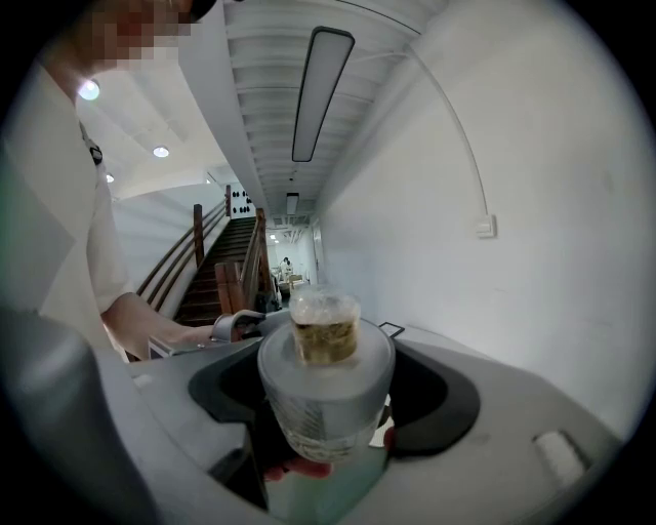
Input: Which one's further back, pixel x=191, y=252 or pixel x=362, y=286? Answer in a sentence.
Output: Seen from the camera, of pixel x=191, y=252 and pixel x=362, y=286 the further one is pixel x=191, y=252.
Input: How far does the camera sit from pixel x=342, y=148 in feet? Answer in a sentence.
Output: Pixel x=342, y=148 has a depth from the camera of 5.7 ft.
Input: Check whether pixel x=298, y=271 lies at a greater depth than pixel x=304, y=127. Write 1 for yes and 0 for no.
Output: 1
Input: Find the distance between pixel x=330, y=205 and the camera. Answer in feet. Answer in a sentence.
Output: The distance between the camera and pixel x=330, y=205 comes out to 8.5 ft.
Input: how far is it pixel x=362, y=286 to pixel x=330, y=205
Answer in feet. Answer in a sentence.
Output: The distance separating pixel x=362, y=286 and pixel x=330, y=205 is roughly 5.1 ft.
Input: What is the distance between pixel x=342, y=148 and pixel x=304, y=127, measured point to point in feet? Answer in a sentence.
Output: The real-world distance between pixel x=342, y=148 and pixel x=304, y=127 is approximately 3.3 ft.
Input: Along the viewing direction, how far away is pixel x=417, y=297 in feet? Answer in a sentence.
Output: The range from the camera to pixel x=417, y=297 is 3.0 ft.
Input: Please estimate how far pixel x=417, y=297 lies from pixel x=298, y=271. Answer in feet. Answer in a sentence.
Output: The 3D distance between pixel x=417, y=297 and pixel x=298, y=271 comes to 16.9 ft.
